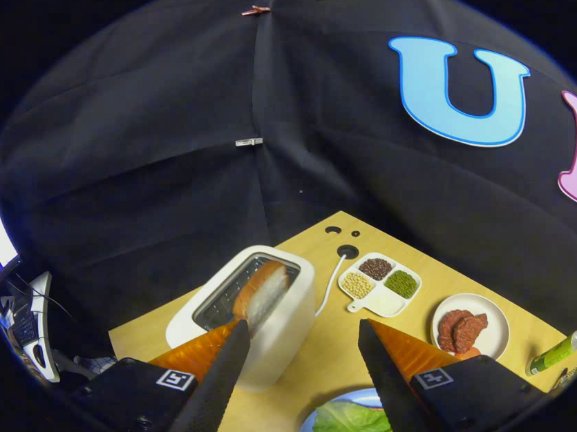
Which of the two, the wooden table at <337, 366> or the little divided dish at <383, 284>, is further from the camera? The little divided dish.
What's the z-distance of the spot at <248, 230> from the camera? 970 mm.
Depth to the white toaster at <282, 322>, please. 219 mm.
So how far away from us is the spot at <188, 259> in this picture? 813 mm.
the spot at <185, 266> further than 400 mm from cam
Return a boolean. True
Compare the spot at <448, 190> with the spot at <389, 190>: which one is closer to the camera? The spot at <448, 190>.
